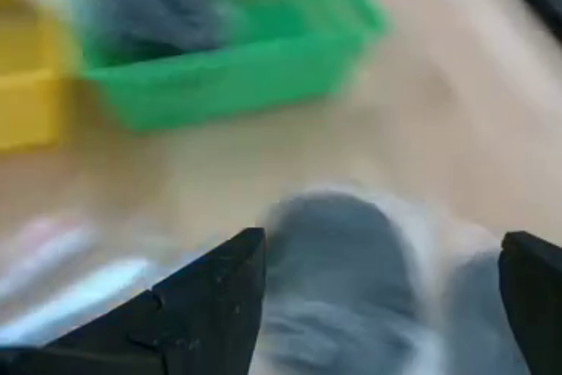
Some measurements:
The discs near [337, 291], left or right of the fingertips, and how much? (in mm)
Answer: Left 8mm
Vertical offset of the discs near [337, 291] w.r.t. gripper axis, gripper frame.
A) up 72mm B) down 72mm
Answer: B
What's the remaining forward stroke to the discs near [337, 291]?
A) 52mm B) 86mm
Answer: B
